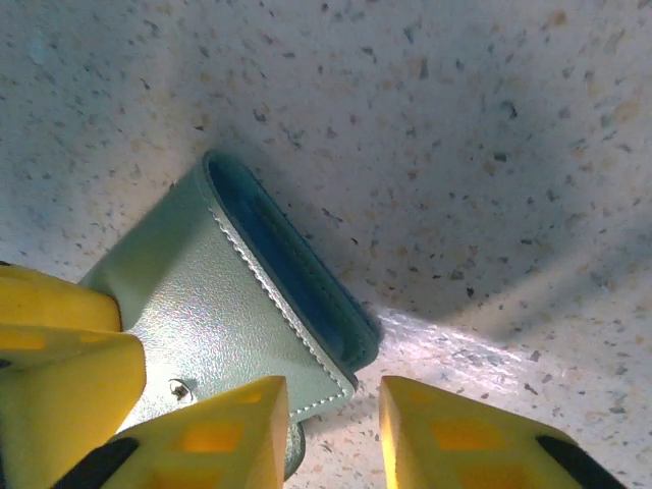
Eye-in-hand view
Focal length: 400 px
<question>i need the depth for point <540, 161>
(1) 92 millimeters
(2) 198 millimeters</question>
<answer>(1)</answer>
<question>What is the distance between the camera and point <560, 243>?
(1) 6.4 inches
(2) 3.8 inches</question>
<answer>(2)</answer>
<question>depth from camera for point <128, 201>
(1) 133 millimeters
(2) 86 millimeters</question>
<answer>(1)</answer>
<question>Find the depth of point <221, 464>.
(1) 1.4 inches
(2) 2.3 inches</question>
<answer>(2)</answer>
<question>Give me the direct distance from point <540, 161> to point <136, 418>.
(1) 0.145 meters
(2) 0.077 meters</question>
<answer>(1)</answer>
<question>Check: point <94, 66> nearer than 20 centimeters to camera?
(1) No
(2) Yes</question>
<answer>(2)</answer>
